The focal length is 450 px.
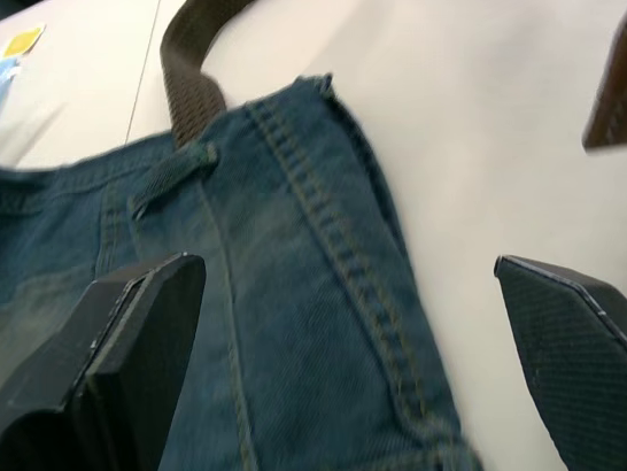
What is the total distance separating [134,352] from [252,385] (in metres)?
0.11

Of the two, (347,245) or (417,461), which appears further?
(347,245)

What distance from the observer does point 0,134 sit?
1.447 feet

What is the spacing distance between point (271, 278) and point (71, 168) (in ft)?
0.65

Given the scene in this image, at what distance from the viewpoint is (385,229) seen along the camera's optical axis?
0.19 m

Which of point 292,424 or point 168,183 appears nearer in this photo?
point 292,424

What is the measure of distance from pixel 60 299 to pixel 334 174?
0.16 m

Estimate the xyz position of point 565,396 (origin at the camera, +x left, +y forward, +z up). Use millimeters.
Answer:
(-43, 74, -27)

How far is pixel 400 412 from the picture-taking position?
0.458 feet

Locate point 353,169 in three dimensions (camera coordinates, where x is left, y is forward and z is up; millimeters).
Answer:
(-18, 207, 30)

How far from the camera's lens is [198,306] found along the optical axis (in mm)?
96

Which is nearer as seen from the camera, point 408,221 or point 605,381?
point 605,381

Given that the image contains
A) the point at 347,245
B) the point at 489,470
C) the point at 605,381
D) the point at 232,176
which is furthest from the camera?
the point at 232,176

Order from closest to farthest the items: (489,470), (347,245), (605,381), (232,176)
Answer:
(605,381), (489,470), (347,245), (232,176)

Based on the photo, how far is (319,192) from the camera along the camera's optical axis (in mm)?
202

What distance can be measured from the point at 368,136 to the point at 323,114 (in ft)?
0.08

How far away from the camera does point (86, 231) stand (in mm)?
268

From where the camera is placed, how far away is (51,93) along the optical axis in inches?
17.36

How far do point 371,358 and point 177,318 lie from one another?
0.288ft

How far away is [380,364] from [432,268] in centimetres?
4.6

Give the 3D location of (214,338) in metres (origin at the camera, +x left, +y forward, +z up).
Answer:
(0.041, 0.188, -0.043)

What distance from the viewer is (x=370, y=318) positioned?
6.31 inches

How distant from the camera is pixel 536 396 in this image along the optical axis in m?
0.09
